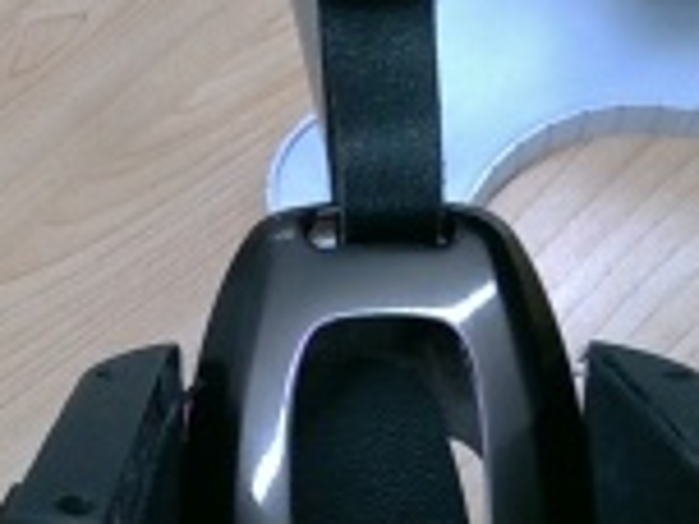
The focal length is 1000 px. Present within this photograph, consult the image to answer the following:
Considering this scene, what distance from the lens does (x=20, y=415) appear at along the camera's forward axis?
28.6 cm

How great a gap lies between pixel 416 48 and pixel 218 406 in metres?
0.043

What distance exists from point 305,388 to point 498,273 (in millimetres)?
25

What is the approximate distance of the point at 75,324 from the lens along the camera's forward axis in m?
0.295

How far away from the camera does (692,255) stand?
0.290 meters

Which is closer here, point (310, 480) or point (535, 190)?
point (310, 480)

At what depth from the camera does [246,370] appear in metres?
0.102

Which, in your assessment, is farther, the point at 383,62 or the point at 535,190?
the point at 535,190

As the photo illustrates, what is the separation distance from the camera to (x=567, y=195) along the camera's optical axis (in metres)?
0.299

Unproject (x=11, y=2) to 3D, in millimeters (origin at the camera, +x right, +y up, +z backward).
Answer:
(-114, 87, -338)

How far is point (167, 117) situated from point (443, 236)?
215mm

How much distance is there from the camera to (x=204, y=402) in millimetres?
107

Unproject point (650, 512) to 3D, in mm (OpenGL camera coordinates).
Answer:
(26, -22, -88)

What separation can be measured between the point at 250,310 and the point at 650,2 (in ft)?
0.765

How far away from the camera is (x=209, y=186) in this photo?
1.012ft

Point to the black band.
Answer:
(379, 103)

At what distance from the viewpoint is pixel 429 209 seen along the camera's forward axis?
0.378ft
